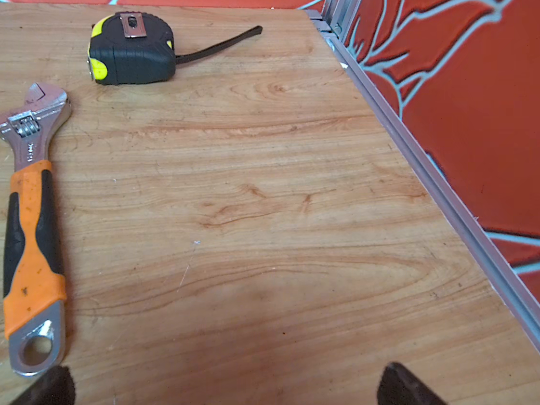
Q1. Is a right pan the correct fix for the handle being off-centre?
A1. No.

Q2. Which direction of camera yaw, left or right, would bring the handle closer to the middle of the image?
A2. Left.

